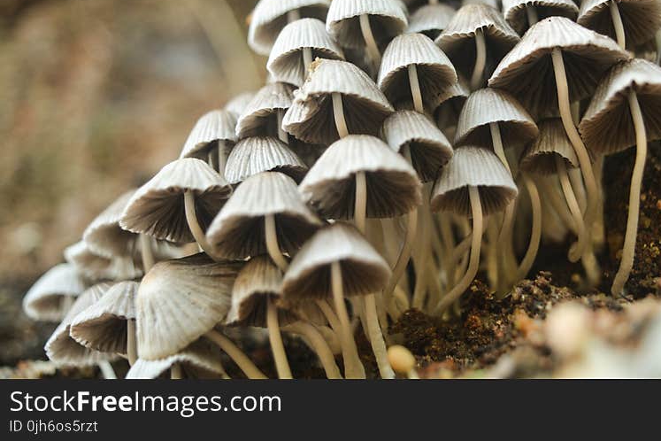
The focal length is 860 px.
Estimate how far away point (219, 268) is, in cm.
7.4
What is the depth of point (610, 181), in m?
0.092
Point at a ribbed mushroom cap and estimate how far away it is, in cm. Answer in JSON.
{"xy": [539, 66], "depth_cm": 8.2}
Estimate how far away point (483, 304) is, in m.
0.081
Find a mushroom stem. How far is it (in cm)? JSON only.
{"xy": [633, 197], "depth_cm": 7.8}
